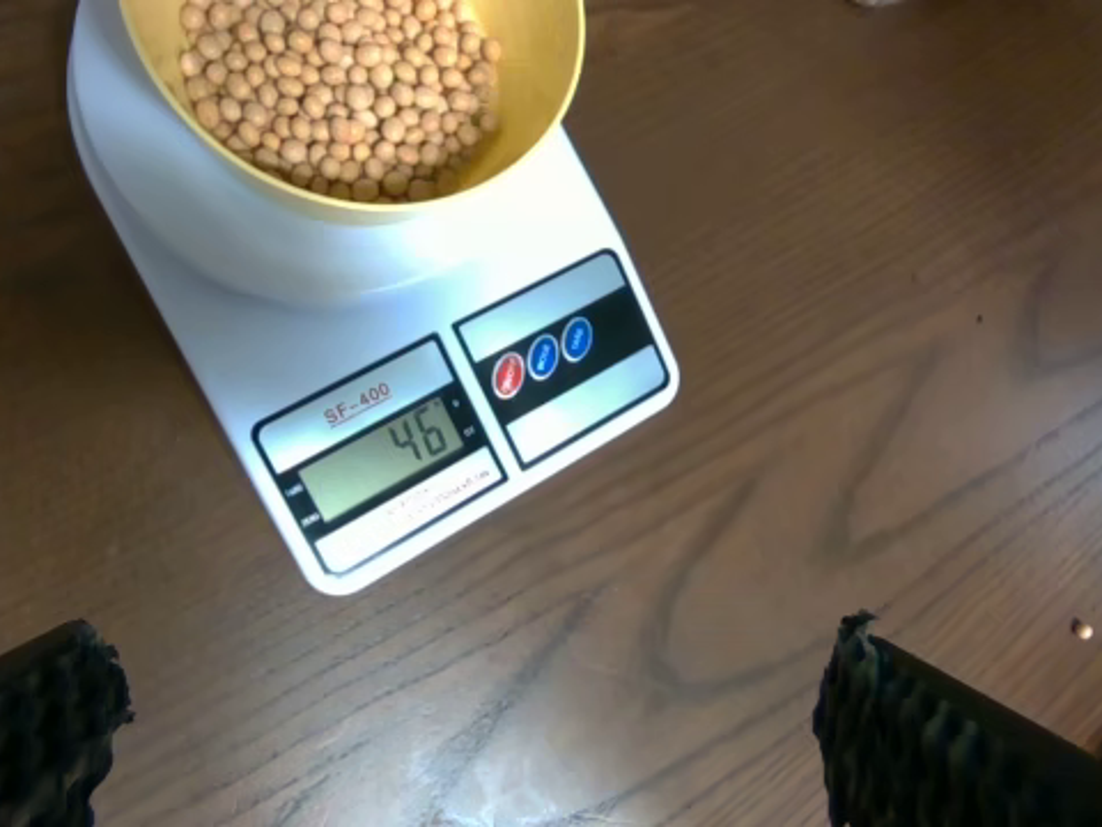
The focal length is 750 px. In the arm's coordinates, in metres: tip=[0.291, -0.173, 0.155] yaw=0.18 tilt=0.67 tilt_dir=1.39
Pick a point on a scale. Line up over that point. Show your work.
Scale: pixel (412, 387)
Spot straight below the gripper: (348, 594)
Gap right in the picture ≈ 0.018 m
Gap up in the picture ≈ 0.066 m
Picture right, in the arm's axes = (cos(yaw), sin(yaw)) = (cos(0.18), sin(0.18)) = (0.984, 0.179)
Picture up, in the arm's axes = (-sin(yaw), cos(yaw)) = (-0.179, 0.984)
Move = gap right · picture right + gap up · picture up = 0.018 · (0.984, 0.179) + 0.066 · (-0.179, 0.984) = (0.006, 0.068) m
Goal = tip + move = (0.291, -0.173) + (0.006, 0.068) = (0.297, -0.105) m
Length of the move = √(0.006² + 0.068²) = 0.068 m
Lined up to begin with (within 0.02 m)? 0.068 ≥ 0.02, so no
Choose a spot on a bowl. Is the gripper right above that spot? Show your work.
Bowl: pixel (540, 53)
Spot straight below the gripper: (348, 594)
Gap right in the picture ≈ 0.044 m
Gap up in the picture ≈ 0.158 m
Picture right, in the arm's axes = (cos(yaw), sin(yaw)) = (cos(0.18), sin(0.18)) = (0.984, 0.179)
Picture up, in the arm's axes = (-sin(yaw), cos(yaw)) = (-0.179, 0.984)
Move = gap right · picture right + gap up · picture up = 0.044 · (0.984, 0.179) + 0.158 · (-0.179, 0.984) = (0.015, 0.163) m
Goal = tip + move = (0.291, -0.173) + (0.015, 0.163) = (0.306, -0.010) m
Length of the move = √(0.015² + 0.163²) = 0.164 m
Lined up (within 0.02 m)? 0.164 ≥ 0.02, so no
